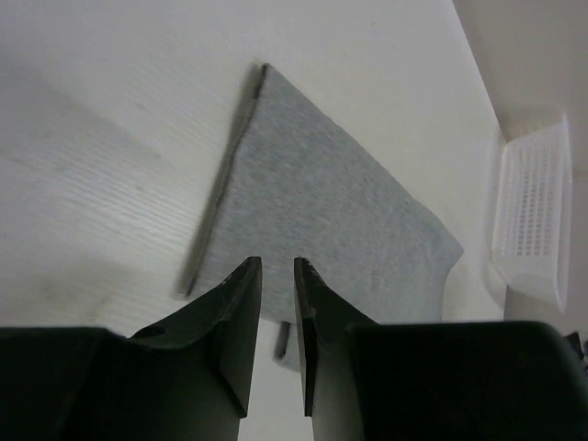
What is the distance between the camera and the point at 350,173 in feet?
1.049

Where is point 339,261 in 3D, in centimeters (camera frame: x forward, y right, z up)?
(30.8, 4.5, -3.1)

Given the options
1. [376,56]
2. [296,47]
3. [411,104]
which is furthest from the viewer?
[411,104]

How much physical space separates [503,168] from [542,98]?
0.142m

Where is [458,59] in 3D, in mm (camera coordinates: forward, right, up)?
(532, 257, 249)

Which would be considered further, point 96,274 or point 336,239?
point 336,239

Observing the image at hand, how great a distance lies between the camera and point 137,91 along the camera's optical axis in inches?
7.07

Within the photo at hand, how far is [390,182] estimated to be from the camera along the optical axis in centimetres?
37.4

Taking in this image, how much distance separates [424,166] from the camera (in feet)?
1.451

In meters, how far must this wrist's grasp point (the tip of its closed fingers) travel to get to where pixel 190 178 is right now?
0.085

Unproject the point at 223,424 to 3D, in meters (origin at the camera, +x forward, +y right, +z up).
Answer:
(0.089, -0.016, -0.050)

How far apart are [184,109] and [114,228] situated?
0.248ft

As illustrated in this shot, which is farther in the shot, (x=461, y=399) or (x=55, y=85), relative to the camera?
(x=55, y=85)

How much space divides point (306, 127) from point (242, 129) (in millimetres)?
64

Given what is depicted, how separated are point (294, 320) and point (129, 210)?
0.476ft

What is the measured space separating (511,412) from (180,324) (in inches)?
2.59

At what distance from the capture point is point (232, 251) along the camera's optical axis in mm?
226

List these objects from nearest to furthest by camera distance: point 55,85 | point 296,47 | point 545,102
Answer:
point 55,85 → point 296,47 → point 545,102

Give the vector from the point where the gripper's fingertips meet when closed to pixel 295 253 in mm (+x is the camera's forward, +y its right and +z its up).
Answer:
(118, 11, -4)

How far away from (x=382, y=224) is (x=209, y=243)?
20.9cm

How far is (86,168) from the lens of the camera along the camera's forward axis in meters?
0.163

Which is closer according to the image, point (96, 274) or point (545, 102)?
point (96, 274)

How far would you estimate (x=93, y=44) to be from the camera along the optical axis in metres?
0.164

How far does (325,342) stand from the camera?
0.211 feet

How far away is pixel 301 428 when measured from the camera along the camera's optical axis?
27.9 centimetres

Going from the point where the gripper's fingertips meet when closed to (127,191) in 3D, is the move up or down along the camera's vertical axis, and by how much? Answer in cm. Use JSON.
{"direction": "up", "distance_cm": 3.3}

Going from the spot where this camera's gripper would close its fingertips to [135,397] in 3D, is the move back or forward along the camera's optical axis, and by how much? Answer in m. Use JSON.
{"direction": "back", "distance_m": 0.104}
